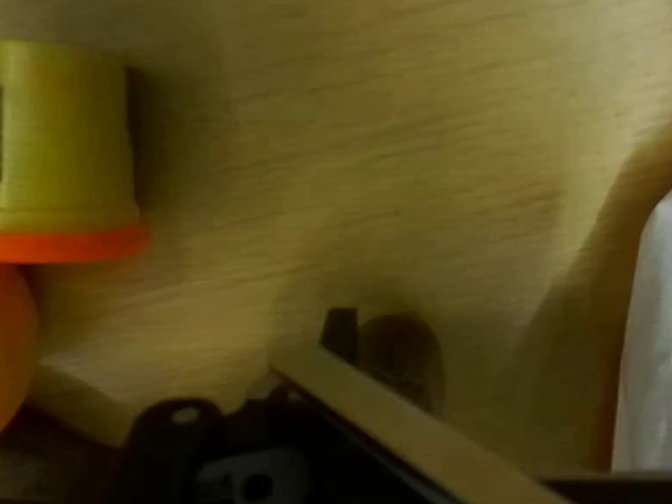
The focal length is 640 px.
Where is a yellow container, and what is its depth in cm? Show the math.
Position in the image: (43, 206)
Edges: (44, 43), (44, 262)
Apparent size = 262 - 43 = 219 px
Actual size ≈ 5.3 cm
Depth = focal length × actual size / apparent size = 640 × 5.3 / 219 = 15.5 cm
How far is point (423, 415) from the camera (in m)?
0.10
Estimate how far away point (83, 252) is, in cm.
16.1
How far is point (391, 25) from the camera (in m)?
0.20
